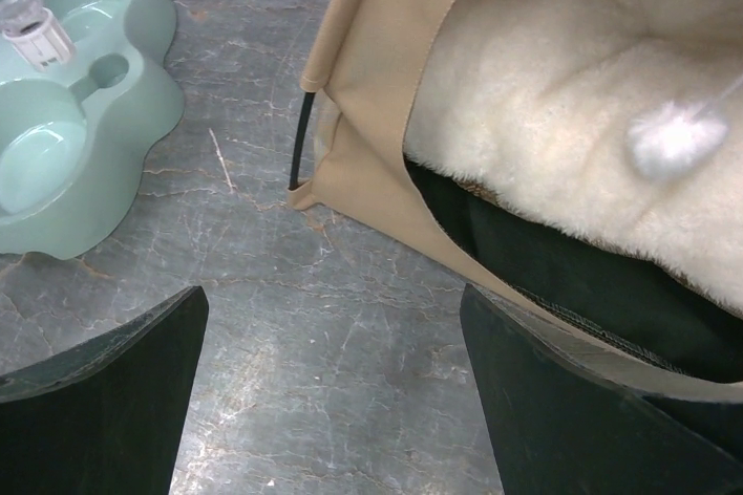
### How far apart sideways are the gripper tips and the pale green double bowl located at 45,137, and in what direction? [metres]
Looks like 0.254 metres to the left.

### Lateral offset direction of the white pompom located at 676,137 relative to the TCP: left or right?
Hmm, right.

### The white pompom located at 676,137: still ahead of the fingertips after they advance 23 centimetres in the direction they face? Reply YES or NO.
NO

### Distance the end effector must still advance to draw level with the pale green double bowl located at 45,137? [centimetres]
About 24.3 centimetres, forward only.

